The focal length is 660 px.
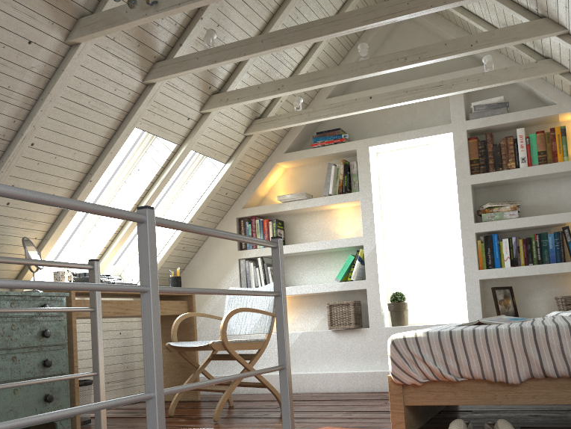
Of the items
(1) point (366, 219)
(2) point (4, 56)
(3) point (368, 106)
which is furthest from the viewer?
(1) point (366, 219)

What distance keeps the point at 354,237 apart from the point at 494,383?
2.50 meters

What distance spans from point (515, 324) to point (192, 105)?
2326mm

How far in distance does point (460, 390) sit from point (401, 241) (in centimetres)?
240

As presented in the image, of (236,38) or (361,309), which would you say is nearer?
(236,38)

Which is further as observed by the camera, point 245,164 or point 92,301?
point 245,164

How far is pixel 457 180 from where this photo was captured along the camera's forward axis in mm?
4614

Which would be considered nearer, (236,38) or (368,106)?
(236,38)

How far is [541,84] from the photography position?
176 inches

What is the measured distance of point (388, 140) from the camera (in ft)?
15.9

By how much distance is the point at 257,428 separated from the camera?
10.6 feet

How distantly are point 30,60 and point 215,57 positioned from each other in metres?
0.91

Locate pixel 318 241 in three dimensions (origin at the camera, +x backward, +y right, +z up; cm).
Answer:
(-518, 26, -21)

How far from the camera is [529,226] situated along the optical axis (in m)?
4.38

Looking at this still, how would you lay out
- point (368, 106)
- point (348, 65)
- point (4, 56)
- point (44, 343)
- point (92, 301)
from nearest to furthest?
1. point (92, 301)
2. point (4, 56)
3. point (44, 343)
4. point (348, 65)
5. point (368, 106)

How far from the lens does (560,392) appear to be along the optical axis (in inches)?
100

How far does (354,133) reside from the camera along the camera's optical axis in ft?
17.0

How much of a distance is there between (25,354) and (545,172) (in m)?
3.37

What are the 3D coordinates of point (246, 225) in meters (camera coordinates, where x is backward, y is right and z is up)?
(-5.26, -0.31, -0.09)

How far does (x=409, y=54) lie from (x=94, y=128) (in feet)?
5.76

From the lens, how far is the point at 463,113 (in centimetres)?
466

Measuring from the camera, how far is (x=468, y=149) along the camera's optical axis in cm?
462

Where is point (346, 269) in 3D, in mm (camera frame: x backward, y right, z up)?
(-4892, 456, -411)
